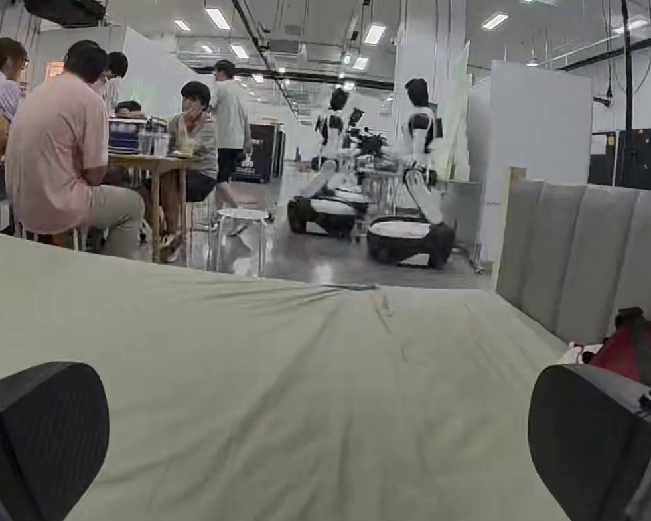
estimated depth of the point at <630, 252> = 0.5 meters
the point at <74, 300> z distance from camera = 0.7 meters
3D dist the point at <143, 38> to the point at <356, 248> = 6.1 meters
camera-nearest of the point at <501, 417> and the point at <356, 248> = the point at <501, 417>
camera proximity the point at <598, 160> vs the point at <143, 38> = the point at <598, 160>
